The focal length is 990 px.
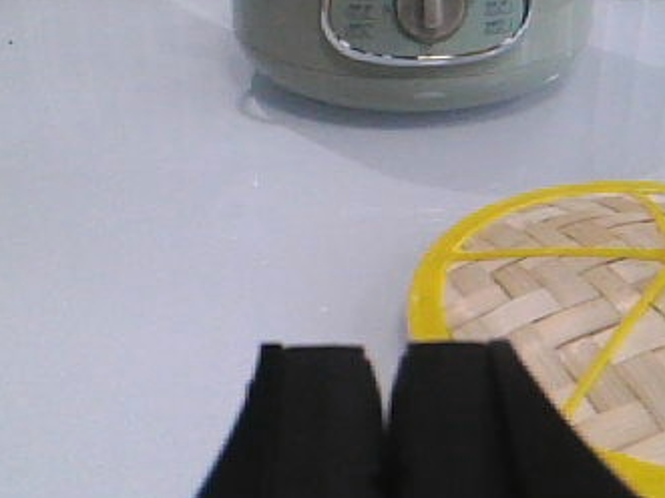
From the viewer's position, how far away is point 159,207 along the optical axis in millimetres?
530

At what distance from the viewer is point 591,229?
431 millimetres

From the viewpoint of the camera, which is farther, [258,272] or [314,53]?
[314,53]

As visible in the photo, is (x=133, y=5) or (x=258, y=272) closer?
(x=258, y=272)

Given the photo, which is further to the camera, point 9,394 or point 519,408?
point 9,394

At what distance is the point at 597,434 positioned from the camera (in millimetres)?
342

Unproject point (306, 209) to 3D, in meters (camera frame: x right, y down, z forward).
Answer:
(-0.014, -0.021, 0.524)

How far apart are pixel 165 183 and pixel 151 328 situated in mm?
136

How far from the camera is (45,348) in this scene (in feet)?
1.41

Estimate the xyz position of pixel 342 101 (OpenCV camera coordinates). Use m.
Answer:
(0.006, -0.089, 0.594)

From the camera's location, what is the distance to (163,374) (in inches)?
16.25

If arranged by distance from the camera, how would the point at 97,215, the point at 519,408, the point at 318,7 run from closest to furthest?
the point at 519,408 → the point at 97,215 → the point at 318,7

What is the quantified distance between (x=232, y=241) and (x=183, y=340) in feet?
0.27

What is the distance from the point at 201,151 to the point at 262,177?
5.3 cm

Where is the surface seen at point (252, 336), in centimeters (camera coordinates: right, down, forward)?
(-3.4, 3.7, 43.2)

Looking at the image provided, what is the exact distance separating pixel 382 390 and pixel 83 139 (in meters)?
0.29

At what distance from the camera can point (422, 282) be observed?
431mm

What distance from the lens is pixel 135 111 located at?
2.098ft

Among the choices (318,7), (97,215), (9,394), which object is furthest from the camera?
(318,7)

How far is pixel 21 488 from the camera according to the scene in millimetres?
362

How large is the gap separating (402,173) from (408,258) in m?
0.09

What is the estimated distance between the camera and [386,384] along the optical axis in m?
0.40

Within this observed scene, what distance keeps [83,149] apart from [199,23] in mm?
235
